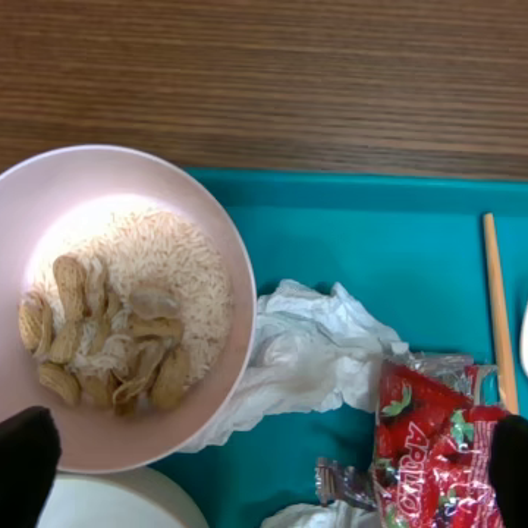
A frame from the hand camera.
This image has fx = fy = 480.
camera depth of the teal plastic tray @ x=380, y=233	22.1 cm
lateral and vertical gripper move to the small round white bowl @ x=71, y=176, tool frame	8.1 cm left, 2.1 cm up
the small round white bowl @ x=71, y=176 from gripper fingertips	14.2 cm
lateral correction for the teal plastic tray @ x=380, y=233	4.9 cm right
